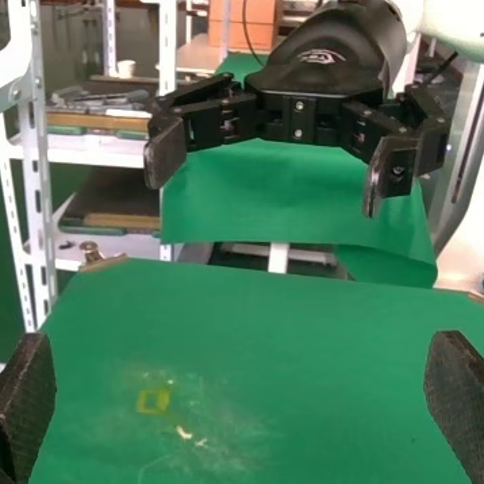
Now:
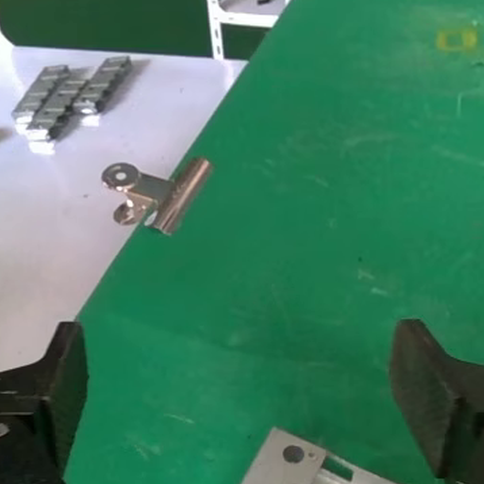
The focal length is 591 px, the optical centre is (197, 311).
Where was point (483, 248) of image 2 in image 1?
out of view
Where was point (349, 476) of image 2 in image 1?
out of view
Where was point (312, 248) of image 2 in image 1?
out of view
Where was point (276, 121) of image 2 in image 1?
out of view
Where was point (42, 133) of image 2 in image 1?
out of view
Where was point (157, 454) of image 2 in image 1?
out of view
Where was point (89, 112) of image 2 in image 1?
out of view
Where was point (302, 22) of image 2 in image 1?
hidden
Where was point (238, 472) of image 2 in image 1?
out of view
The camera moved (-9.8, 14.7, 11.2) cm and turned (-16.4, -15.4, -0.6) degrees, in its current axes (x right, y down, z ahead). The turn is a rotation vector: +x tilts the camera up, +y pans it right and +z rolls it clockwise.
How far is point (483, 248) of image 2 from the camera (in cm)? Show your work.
Match in image 1: out of view, so can't triangulate
Depth by eye ≈ 32.7 cm
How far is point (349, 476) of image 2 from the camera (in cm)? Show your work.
Match in image 1: out of view, so can't triangulate
Depth by eye ≈ 24.2 cm
